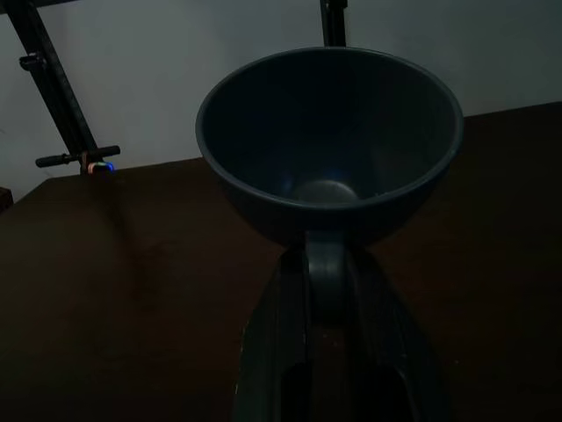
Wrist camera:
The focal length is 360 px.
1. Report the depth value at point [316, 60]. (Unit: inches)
roughly 5.9 in
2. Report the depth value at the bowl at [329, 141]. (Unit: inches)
roughly 6.6 in
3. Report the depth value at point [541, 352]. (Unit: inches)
roughly 8.6 in
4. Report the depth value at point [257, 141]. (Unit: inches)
roughly 6.1 in
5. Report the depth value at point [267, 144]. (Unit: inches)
roughly 6.2 in
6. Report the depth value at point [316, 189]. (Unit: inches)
roughly 6.6 in
